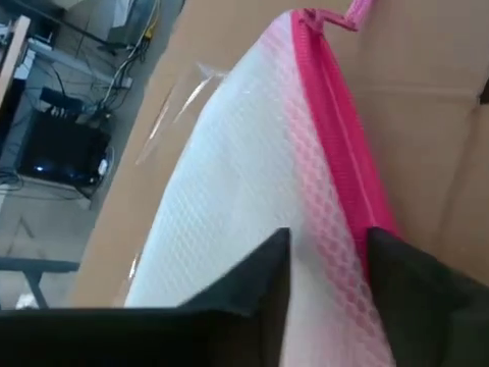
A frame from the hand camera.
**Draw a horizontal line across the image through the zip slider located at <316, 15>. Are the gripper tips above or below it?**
Below

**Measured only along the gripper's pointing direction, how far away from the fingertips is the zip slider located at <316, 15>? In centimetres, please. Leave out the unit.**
6.8

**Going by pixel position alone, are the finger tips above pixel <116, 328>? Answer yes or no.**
Yes

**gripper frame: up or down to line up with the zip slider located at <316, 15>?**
up

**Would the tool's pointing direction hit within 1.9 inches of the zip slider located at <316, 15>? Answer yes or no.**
No

